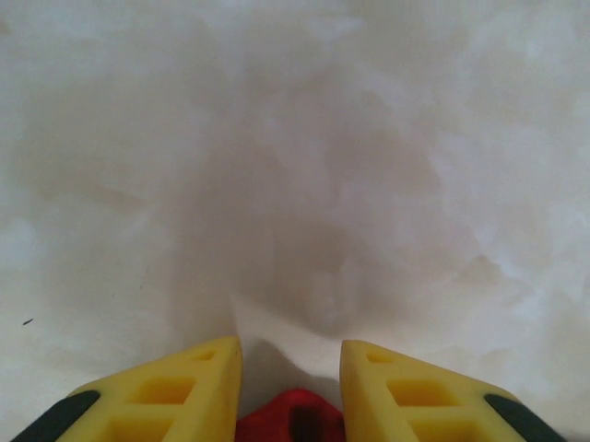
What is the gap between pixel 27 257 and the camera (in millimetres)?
86

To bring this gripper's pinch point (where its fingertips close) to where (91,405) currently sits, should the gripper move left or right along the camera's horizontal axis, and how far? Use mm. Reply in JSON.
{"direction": "left", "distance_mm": 34}

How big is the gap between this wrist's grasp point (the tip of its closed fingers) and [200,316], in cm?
2.6

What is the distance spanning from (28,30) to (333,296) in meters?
0.10

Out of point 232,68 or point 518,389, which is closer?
point 232,68

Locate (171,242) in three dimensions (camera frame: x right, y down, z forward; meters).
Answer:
(-0.030, 0.005, 0.092)

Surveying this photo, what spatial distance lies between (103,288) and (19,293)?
0.02 m

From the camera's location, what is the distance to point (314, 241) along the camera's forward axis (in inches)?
3.84

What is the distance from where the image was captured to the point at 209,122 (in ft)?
0.30

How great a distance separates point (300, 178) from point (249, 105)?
23mm

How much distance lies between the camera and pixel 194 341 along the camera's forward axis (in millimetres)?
94

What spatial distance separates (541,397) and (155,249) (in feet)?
0.41

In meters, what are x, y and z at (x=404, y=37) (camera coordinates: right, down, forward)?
(0.031, -0.051, 0.097)

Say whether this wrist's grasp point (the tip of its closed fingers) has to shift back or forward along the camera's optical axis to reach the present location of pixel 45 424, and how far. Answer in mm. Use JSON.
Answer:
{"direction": "back", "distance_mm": 39}

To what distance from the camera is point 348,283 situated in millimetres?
100

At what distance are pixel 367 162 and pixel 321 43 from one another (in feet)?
0.11

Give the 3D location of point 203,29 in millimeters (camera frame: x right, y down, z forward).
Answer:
(-21, -48, 89)

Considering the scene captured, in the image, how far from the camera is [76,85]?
0.09 meters

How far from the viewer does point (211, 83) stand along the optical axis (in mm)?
90

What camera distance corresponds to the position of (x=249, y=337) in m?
0.10

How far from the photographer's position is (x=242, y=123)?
92 mm

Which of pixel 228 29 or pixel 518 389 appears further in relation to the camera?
pixel 518 389

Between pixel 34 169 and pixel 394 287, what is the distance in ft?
0.32

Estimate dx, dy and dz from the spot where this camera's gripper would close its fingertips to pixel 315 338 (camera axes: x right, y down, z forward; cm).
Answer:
(0.7, -0.3, 0.6)
